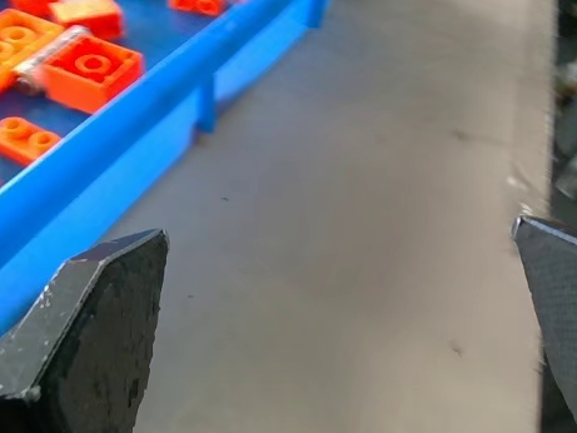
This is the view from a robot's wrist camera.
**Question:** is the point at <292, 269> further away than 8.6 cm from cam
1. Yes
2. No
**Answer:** 1.

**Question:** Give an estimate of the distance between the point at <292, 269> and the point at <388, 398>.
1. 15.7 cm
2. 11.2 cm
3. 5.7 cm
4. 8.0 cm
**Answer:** 3.

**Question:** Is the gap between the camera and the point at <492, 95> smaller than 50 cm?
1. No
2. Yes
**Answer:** 2.

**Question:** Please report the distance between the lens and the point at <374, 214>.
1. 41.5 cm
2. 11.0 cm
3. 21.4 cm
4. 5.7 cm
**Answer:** 3.

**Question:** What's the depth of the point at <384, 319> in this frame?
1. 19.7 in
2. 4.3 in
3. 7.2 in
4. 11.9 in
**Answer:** 3.

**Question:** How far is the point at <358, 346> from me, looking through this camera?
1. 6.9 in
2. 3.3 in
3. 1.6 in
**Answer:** 1.

